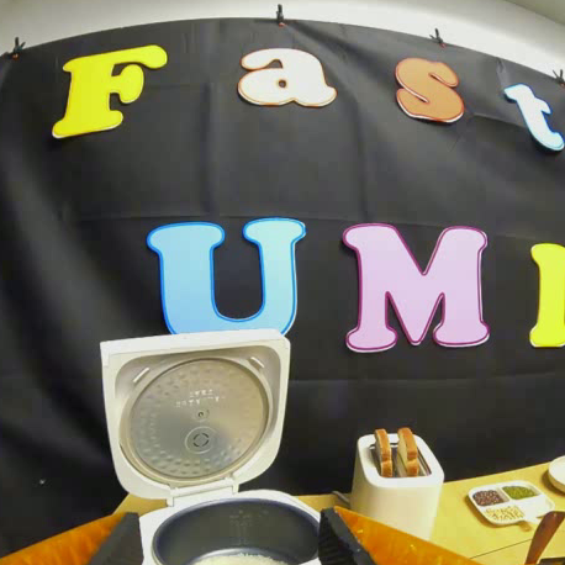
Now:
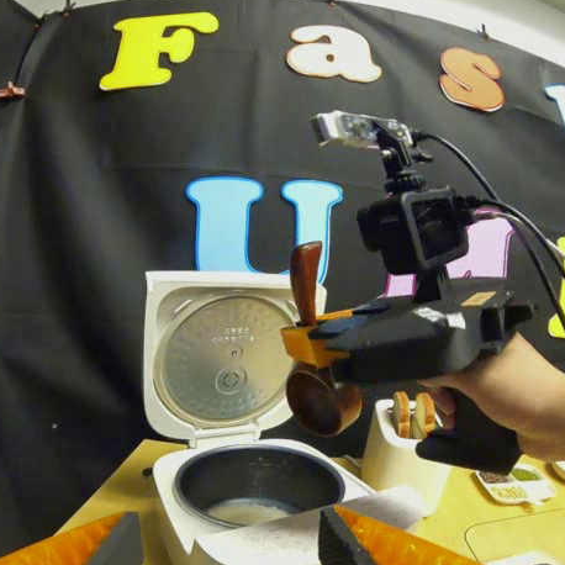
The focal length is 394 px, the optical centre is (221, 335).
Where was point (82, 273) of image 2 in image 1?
[51, 330]
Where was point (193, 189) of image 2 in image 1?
[154, 238]
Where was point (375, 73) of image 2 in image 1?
[329, 95]
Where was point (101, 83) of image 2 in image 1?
[54, 131]
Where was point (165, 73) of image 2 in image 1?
[117, 115]
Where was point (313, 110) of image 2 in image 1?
[269, 141]
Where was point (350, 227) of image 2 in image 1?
[316, 262]
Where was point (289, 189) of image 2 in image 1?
[251, 229]
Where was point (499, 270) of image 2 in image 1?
[473, 288]
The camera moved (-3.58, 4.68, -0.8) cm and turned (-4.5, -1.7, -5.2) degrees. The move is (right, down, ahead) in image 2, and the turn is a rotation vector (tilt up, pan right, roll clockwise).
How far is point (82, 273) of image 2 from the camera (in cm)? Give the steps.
Same point in image 1: (51, 330)
Lens distortion: too large to triangulate
Depth: about 81.8 cm
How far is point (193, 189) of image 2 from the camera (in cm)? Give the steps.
Same point in image 1: (154, 238)
Lens distortion: too large to triangulate
Depth: about 78.6 cm
